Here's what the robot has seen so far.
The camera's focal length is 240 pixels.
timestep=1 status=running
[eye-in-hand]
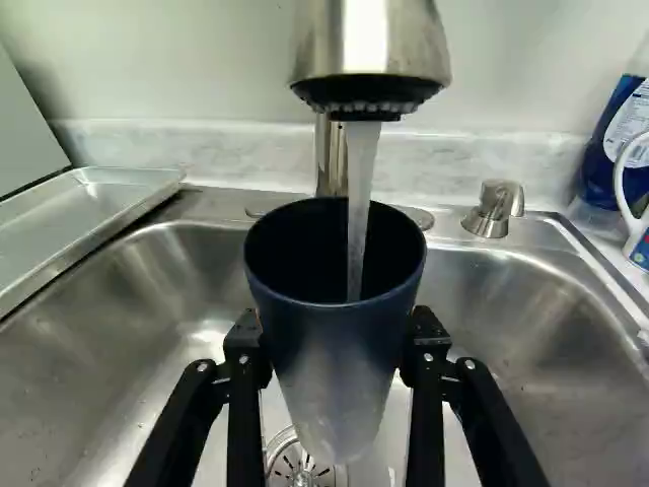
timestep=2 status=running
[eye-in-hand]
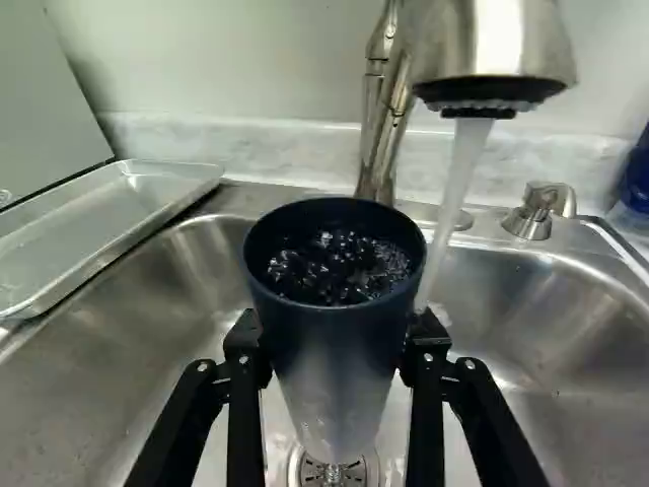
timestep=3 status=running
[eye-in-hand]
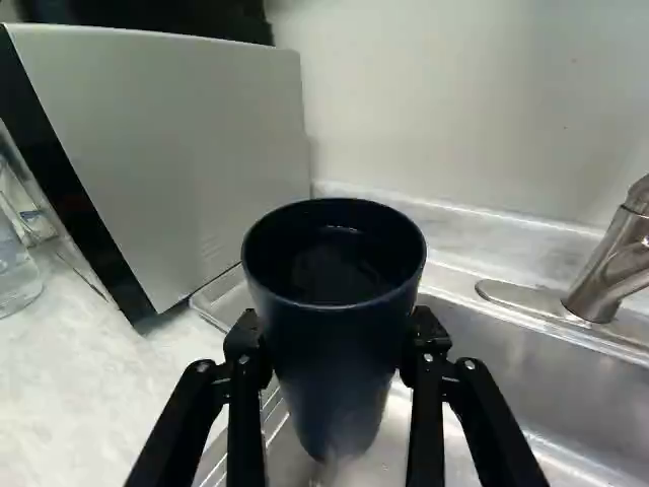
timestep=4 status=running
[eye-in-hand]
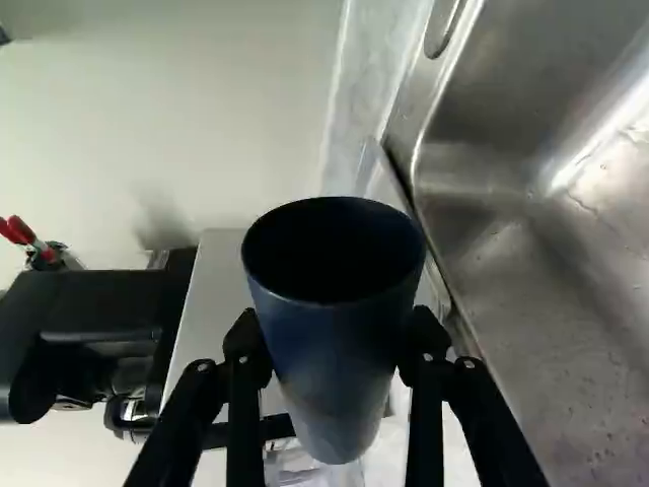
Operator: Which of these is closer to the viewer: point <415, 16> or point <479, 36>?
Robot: point <479, 36>
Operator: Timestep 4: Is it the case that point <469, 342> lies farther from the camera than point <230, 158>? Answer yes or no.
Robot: No
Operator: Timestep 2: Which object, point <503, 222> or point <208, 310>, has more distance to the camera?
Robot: point <208, 310>
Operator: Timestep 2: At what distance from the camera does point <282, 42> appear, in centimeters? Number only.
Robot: 33.3
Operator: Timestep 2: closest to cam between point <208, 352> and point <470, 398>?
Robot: point <470, 398>
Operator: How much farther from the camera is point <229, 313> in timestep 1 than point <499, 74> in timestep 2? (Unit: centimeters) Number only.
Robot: 34.2
